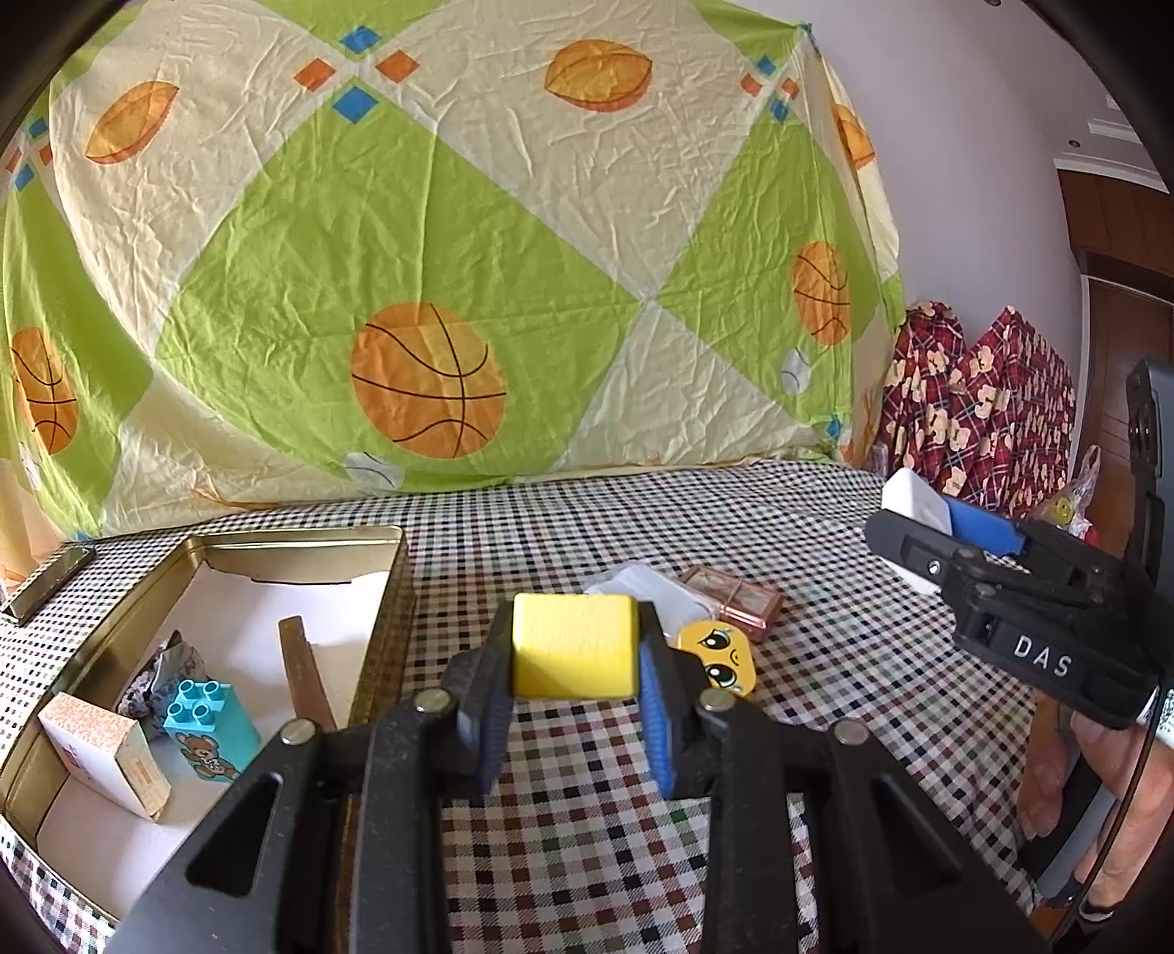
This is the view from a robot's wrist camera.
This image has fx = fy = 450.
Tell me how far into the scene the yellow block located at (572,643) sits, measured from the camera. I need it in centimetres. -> about 10.0cm
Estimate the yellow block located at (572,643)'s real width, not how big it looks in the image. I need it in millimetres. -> about 29mm
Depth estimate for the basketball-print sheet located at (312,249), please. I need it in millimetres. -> about 318mm
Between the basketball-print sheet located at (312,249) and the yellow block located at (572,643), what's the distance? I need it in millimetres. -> about 424mm
